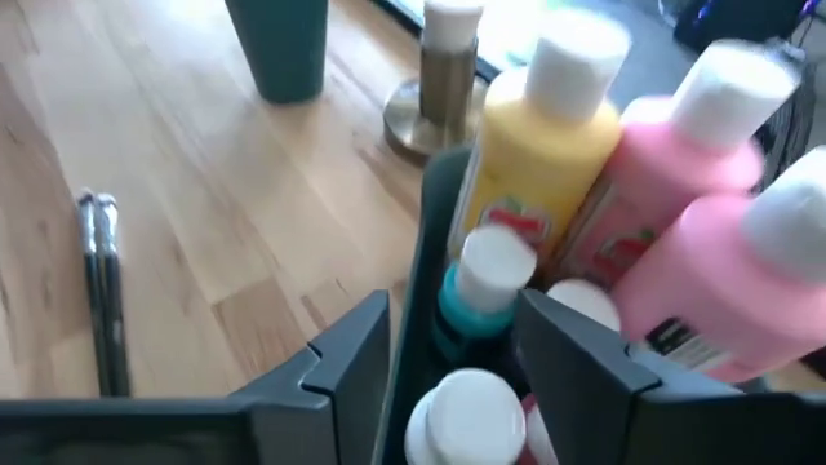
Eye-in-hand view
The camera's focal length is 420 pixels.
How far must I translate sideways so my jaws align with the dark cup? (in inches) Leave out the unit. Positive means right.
-4.3
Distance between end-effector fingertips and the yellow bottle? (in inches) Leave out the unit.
2.6
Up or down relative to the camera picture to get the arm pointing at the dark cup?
up
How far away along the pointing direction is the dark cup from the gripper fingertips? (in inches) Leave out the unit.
8.7
